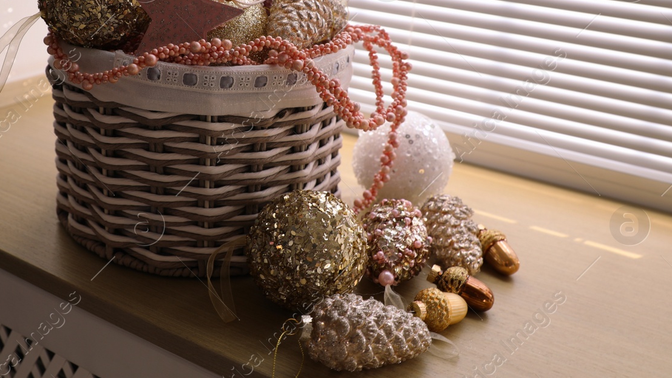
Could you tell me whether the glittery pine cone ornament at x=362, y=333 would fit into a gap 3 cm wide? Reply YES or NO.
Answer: NO
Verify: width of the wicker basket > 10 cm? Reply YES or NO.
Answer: YES
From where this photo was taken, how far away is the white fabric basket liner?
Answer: 56.0 cm
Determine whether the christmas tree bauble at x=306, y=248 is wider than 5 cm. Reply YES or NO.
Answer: YES
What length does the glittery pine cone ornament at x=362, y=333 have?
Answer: 8.1 cm
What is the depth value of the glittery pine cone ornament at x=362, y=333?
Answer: 53.1 cm
